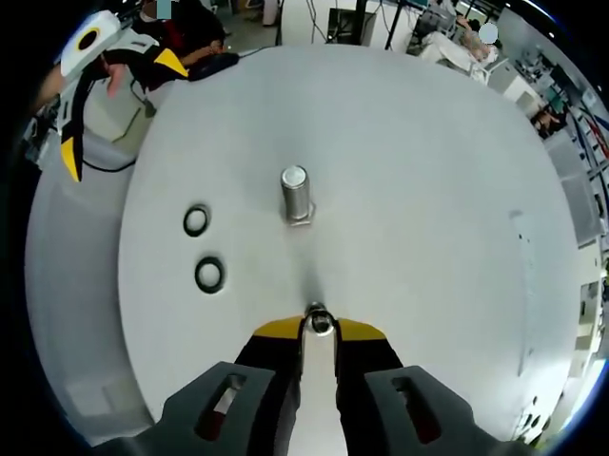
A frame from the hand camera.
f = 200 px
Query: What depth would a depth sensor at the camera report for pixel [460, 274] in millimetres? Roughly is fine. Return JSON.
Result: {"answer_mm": 179}
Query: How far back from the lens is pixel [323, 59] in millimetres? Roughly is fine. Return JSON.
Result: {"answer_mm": 283}
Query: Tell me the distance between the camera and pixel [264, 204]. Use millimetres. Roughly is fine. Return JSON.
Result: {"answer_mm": 194}
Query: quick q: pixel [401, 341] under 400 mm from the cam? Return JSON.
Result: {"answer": true}
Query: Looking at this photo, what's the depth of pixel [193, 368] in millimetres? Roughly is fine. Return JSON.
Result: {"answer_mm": 144}
